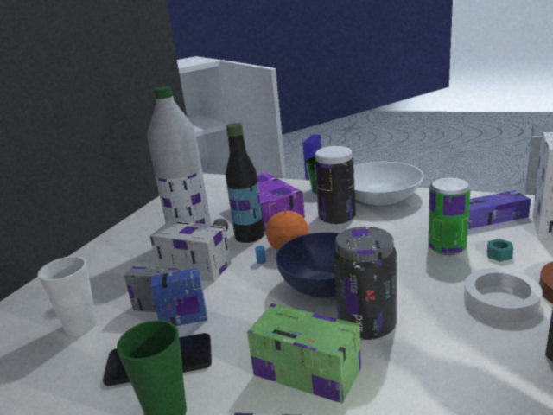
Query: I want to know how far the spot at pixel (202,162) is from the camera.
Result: around 204.6 cm
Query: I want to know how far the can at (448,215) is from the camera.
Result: around 83.7 cm
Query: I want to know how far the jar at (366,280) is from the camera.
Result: around 64.7 cm
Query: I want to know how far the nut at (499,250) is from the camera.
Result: around 83.1 cm
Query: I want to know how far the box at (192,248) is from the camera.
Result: around 85.6 cm
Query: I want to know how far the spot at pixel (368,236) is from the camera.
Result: around 67.3 cm
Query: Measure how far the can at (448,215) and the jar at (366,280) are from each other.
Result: around 26.9 cm
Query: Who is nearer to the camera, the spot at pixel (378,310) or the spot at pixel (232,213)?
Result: the spot at pixel (378,310)
